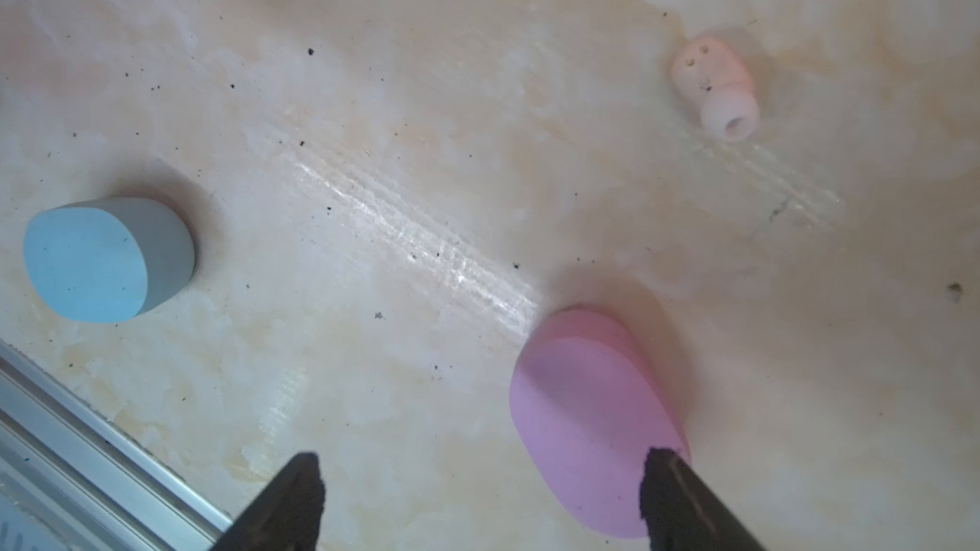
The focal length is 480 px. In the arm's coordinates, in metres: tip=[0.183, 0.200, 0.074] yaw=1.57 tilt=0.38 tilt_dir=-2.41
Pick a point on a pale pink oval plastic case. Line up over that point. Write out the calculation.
Pale pink oval plastic case: at (589, 406)
Going straight down, the gripper lands at: (520, 367)
Offset right in the picture: about 0.020 m
Offset up in the picture: about -0.007 m
Picture right, in the arm's axes = (cos(yaw), sin(yaw)) = (cos(1.57), sin(1.57)) = (0.001, 1.000)
Picture up, in the arm's axes = (-sin(yaw), cos(yaw)) = (-1.000, 0.001)
Move = offset right * picture right + offset up * picture up = 0.020 * (0.001, 1.000) + (-0.007) * (-1.000, 0.001) = (0.007, 0.020) m
New position = tip + move = (0.183, 0.200) + (0.007, 0.020) = (0.190, 0.220) m
Length of the move = sqrt(0.007^2 + 0.020^2) = 0.021 m
Lined up before the move (within 0.02 m)? 0.021 >= 0.02, so no
